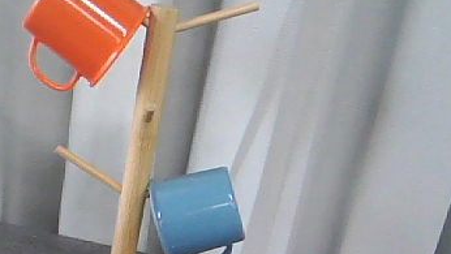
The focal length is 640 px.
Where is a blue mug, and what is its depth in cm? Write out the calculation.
Position in the image: (196, 211)
Opposite edges: (157, 230), (238, 213)
Apparent size = sqrt((238 - 157)^2 + (230 - 213)^2) = 83 px
Actual size ≈ 6.8 cm
Distance from the camera = focal length * actual size / apparent size = 640 * 6.8 / 83 = 52.4 cm
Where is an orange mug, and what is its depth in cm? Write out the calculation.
Position in the image: (82, 16)
Opposite edges: (35, 1), (115, 59)
Apparent size = sqrt((115 - 35)^2 + (59 - 1)^2) = 99 px
Actual size ≈ 6.8 cm
Distance from the camera = focal length * actual size / apparent size = 640 * 6.8 / 99 = 44.0 cm
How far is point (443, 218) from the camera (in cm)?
64.1
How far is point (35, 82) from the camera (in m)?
0.681
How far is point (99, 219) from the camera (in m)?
0.711
